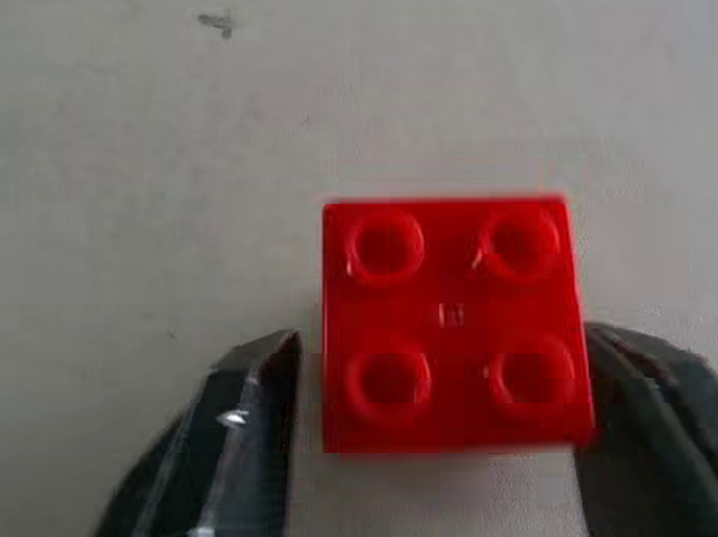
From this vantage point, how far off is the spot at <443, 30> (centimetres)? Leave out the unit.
13.2

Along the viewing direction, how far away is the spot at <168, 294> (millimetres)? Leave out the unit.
115

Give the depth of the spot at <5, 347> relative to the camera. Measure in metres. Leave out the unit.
0.112

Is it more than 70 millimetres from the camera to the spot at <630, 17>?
Yes.

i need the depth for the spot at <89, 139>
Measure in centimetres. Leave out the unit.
12.6

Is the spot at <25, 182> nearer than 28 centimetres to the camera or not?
Yes.

